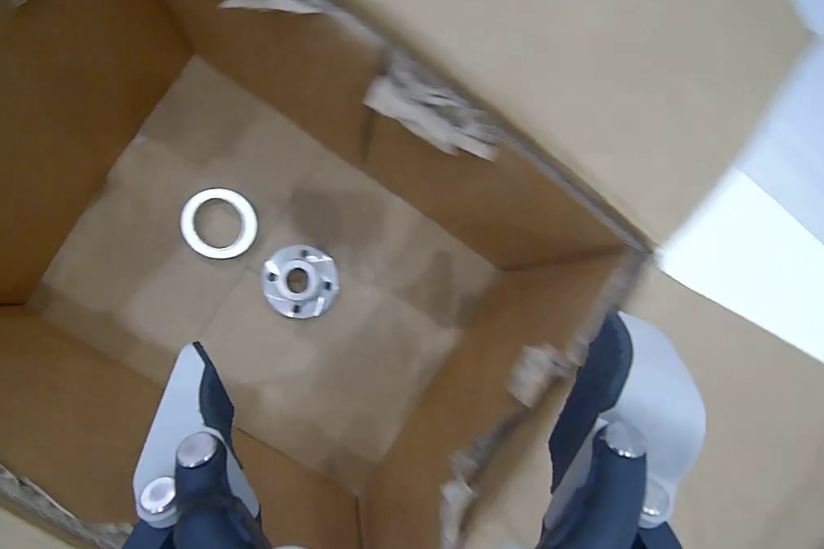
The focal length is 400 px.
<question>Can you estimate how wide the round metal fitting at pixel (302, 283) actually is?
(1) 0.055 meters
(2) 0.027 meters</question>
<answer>(1)</answer>
